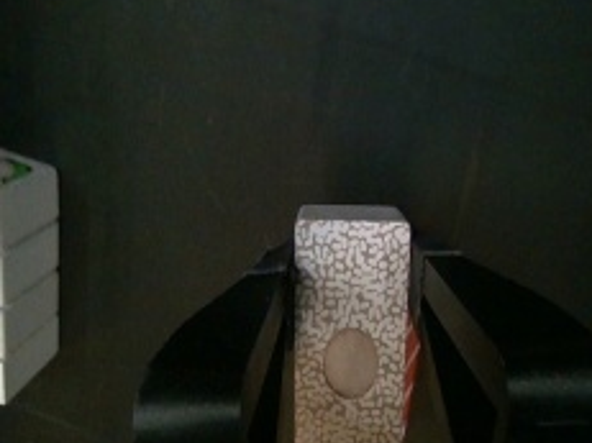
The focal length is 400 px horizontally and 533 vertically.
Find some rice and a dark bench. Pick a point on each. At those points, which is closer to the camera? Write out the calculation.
Rice: at (349, 341), depth ~ 12.6 cm
Dark bench: at (334, 60), depth ~ 17.1 cm
Compare the depths: 12.6 < 17.1
Closer: rice
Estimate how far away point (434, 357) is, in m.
0.115
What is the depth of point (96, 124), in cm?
20.1
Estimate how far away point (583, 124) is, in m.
0.157
